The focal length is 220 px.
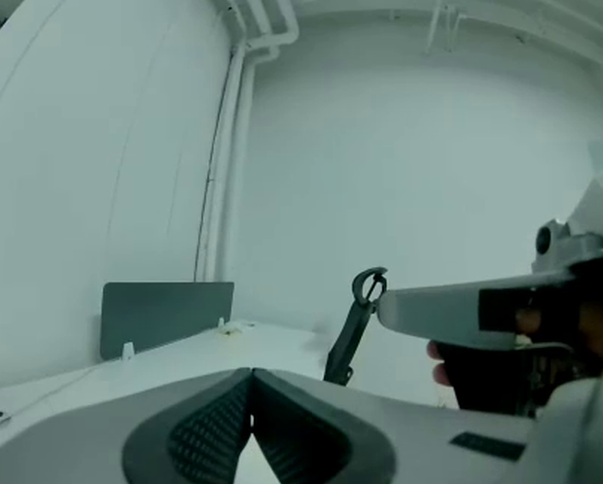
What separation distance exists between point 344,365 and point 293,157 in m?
1.27

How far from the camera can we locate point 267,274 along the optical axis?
139.5cm

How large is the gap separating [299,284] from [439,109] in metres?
1.60

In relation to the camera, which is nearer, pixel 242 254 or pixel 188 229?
pixel 188 229

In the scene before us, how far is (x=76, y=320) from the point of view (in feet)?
1.44

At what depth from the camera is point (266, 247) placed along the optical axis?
55.55 inches

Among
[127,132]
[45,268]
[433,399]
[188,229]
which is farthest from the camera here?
[433,399]

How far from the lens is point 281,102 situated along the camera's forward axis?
160.3cm

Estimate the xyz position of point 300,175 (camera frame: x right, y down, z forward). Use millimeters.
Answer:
(2, -435, 1480)

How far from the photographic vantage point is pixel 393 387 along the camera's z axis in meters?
1.23

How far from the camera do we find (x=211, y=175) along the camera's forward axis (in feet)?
3.82

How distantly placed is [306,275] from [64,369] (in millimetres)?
1245

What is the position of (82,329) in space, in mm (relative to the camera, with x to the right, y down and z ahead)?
(-650, 260, 454)

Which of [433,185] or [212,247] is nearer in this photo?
[212,247]

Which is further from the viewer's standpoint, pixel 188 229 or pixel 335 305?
pixel 335 305

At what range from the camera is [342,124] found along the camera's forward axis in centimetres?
153.1

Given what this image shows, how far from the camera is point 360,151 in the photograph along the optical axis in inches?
58.58

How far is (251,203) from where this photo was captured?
4.755 ft

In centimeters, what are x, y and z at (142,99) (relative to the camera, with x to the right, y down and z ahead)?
(-58.0, -57.7, 66.9)

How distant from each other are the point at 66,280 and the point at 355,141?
5.522ft

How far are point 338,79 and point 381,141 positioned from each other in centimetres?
62.5

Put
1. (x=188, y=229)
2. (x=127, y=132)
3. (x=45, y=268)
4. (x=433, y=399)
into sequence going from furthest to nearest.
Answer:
(x=433, y=399), (x=188, y=229), (x=127, y=132), (x=45, y=268)

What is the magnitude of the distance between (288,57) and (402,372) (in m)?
2.48
